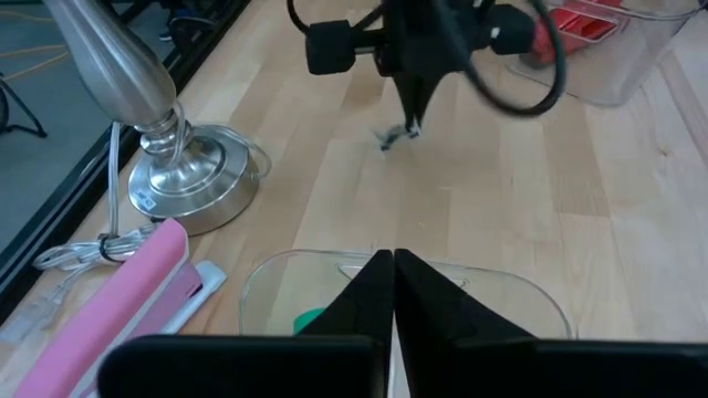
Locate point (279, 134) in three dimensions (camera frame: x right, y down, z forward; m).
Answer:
(-0.094, -0.083, 0.433)

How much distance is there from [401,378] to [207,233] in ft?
0.74

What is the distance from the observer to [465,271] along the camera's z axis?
11.99 inches

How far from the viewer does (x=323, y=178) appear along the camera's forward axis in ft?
1.26

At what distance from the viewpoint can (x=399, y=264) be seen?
9.2cm

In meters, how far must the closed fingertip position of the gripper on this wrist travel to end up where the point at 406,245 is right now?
0.22

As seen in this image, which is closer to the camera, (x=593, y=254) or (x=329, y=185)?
(x=593, y=254)

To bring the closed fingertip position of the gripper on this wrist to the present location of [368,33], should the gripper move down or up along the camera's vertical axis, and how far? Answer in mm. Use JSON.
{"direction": "up", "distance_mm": 156}

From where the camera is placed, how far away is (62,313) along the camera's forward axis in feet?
1.04

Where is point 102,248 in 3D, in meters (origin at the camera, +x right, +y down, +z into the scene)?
(-0.228, 0.041, 0.317)

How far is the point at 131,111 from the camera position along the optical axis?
0.916ft

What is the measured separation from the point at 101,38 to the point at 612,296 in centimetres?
42.4

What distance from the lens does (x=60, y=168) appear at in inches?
68.34

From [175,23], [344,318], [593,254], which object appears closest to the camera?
[344,318]

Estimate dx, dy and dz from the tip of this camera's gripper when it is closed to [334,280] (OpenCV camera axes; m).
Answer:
(-0.030, 0.048, 0.202)

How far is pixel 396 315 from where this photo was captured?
0.305ft

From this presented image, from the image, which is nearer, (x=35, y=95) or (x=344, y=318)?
(x=344, y=318)

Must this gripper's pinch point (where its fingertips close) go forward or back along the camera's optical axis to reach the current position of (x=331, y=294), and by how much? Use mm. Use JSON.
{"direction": "forward", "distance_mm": 195}

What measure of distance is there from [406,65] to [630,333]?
10.43 inches

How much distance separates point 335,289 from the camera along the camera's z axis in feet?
1.00

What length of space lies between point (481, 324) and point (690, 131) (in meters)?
0.46

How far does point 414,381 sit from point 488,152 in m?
0.34

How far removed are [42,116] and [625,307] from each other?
2705mm

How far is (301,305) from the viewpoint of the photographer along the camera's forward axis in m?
0.30

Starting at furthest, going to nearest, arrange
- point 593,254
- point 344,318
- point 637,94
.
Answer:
1. point 637,94
2. point 593,254
3. point 344,318

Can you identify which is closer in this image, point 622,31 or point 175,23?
point 622,31

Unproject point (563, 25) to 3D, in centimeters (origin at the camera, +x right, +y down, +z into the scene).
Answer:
(22.4, -19.2, 38.4)
